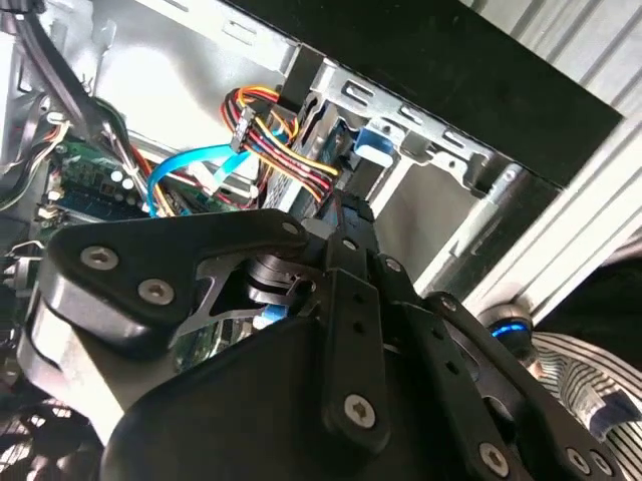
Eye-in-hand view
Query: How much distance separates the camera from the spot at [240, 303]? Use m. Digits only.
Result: 0.106
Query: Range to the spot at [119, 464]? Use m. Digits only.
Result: 0.050
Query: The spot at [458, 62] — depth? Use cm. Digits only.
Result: 14.1
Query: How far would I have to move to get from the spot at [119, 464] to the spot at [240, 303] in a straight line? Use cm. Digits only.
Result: 5.7
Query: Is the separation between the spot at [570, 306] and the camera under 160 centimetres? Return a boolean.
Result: True
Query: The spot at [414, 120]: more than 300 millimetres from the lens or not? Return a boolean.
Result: False
